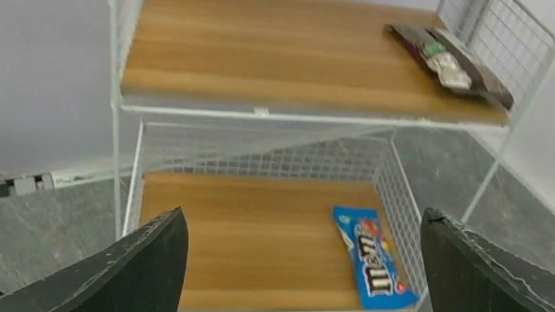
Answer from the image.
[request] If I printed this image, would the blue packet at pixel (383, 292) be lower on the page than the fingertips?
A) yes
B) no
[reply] A
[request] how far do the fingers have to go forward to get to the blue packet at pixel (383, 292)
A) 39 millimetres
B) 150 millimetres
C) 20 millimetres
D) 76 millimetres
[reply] B
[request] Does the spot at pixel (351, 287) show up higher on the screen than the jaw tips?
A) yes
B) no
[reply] B
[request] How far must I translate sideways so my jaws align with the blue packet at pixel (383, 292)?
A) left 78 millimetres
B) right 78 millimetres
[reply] B
